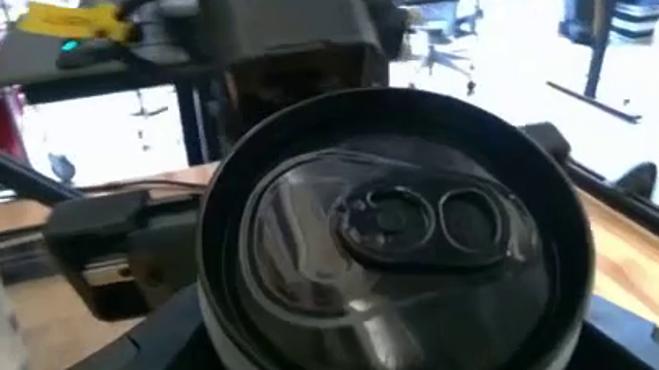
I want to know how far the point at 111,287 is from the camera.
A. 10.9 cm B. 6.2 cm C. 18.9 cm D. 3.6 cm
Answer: C. 18.9 cm
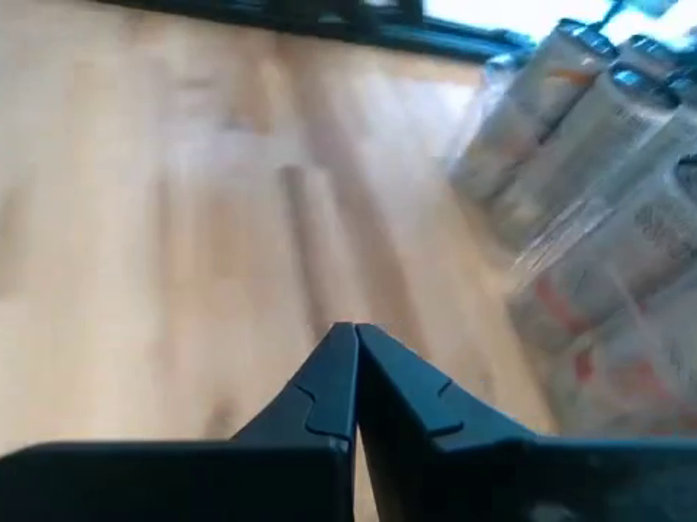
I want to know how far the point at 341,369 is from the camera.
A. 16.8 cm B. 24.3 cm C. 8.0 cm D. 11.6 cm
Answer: C. 8.0 cm
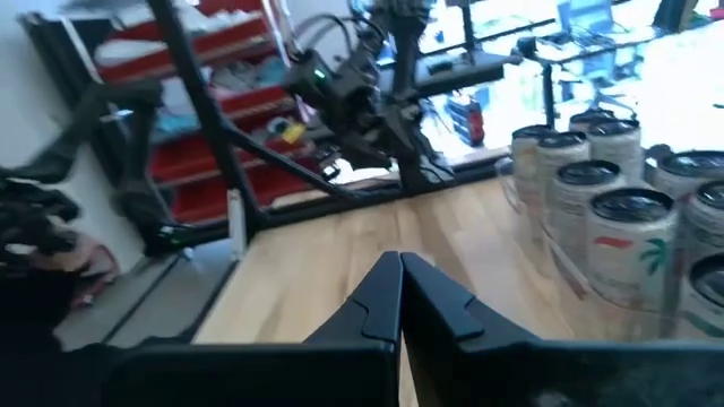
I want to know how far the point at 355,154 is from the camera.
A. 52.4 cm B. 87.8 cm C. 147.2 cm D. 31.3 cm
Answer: A. 52.4 cm
